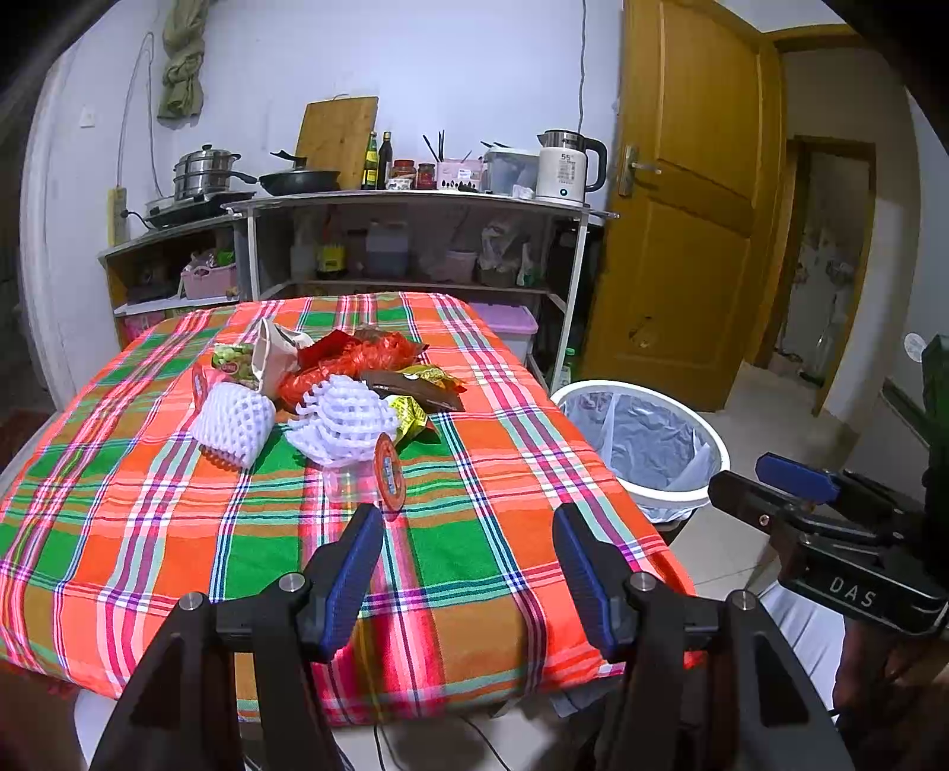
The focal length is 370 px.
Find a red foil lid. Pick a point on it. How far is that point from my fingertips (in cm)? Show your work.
Where the fingertips would meet: at (469, 509), depth ≈ 13.1 cm
Red foil lid: at (389, 468), depth ≈ 20.9 cm
Forward = object depth - fingertip depth = 20.9 - 13.1 = 7.8 cm
Right of the fingertips ≈ -4.7 cm
Down from the fingertips ≈ -0.3 cm
Distance = sqrt(forward^2 + right^2 + down^2) = sqrt(7.8^2 + (-4.7)^2 + (-0.3)^2) = 9.1 cm
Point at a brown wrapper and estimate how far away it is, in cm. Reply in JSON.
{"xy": [414, 389], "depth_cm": 29.5}
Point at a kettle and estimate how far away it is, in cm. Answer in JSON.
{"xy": [566, 166], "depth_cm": 81.8}
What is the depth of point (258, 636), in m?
0.055
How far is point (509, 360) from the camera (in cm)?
42.2
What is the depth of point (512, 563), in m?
0.189
